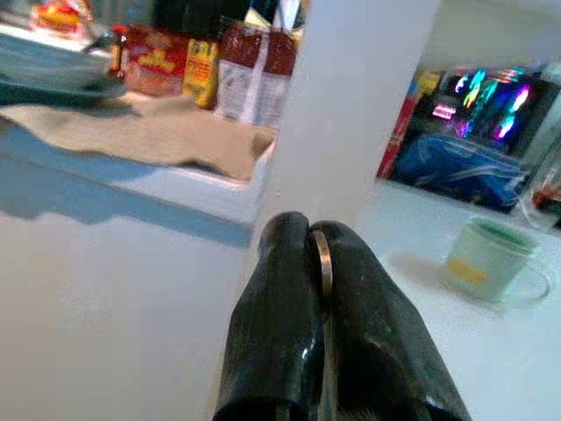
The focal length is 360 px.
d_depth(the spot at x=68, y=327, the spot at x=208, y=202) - 11.8 centimetres
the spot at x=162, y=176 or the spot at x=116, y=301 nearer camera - the spot at x=162, y=176
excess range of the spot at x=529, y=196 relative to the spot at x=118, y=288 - 54.5 centimetres
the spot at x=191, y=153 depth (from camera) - 34.9 centimetres
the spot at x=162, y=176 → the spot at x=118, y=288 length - 16.9 centimetres
